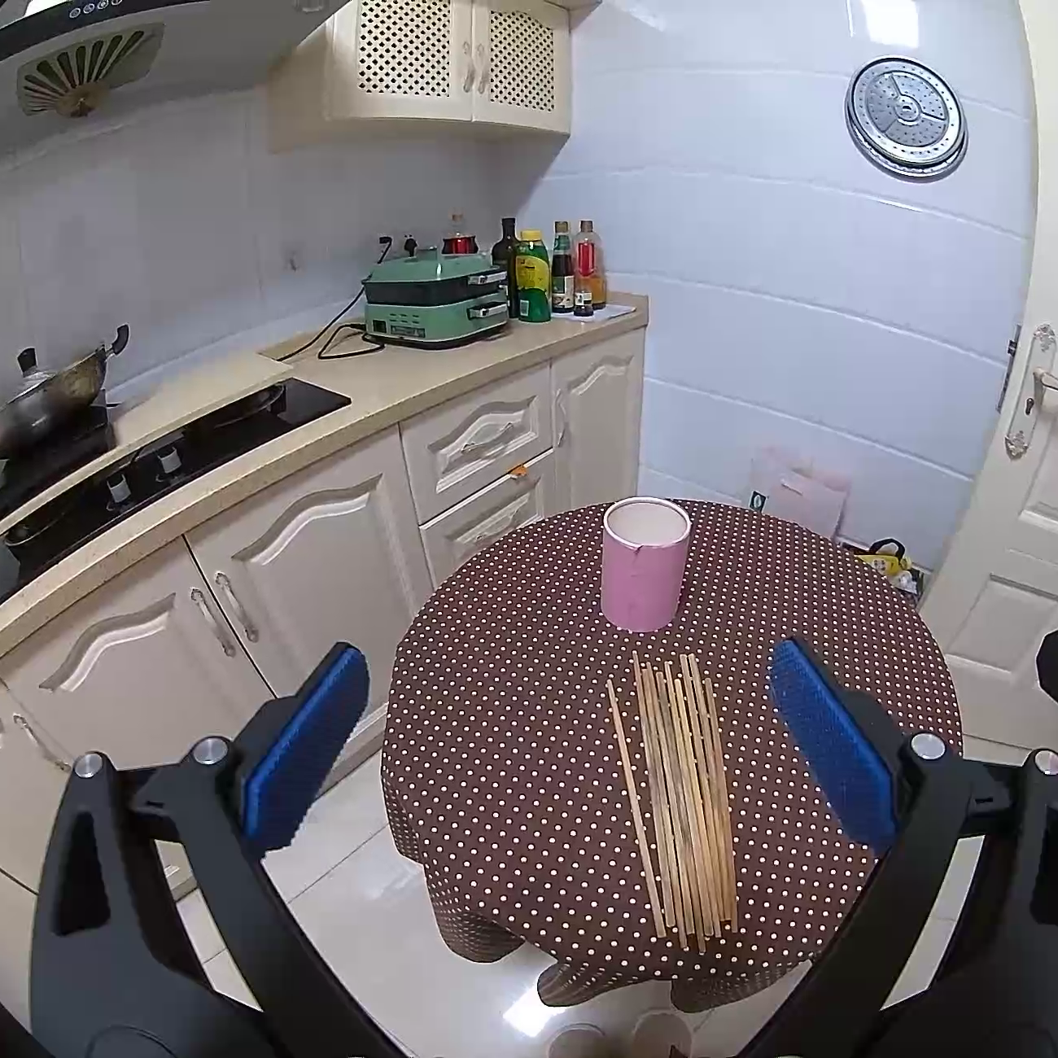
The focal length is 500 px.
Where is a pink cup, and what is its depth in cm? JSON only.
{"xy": [649, 589], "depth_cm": 44.2}
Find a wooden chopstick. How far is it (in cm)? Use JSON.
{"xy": [627, 769], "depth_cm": 33.5}
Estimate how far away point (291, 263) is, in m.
0.987
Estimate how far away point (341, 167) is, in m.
0.962
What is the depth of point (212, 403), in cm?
62.3
